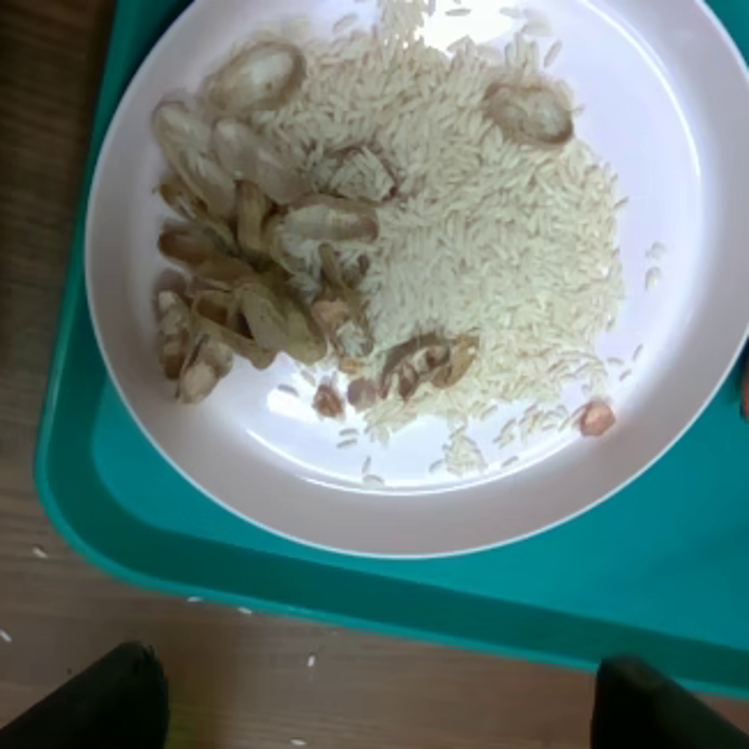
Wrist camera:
Prompt: Splitting the photo down the middle, which half would be safe to throw away if the brown crumb located at (x=598, y=418) is needed, right or left?
Response: Left

Prompt: From the camera's view, is it false that the brown crumb located at (x=598, y=418) is to the left of the gripper?
Response: Yes

Prompt: With columns numbered from the right edge, is the column shift that would bring the white plate located at (x=674, y=125) to the centre negative or positive?
Response: Positive

